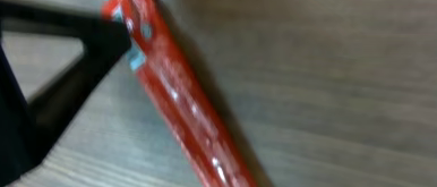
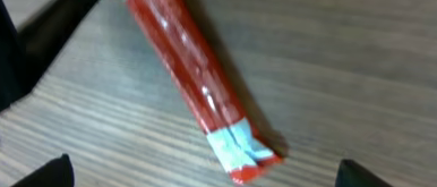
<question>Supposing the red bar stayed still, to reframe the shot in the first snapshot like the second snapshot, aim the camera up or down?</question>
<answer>down</answer>
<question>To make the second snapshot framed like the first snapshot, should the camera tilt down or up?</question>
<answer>up</answer>
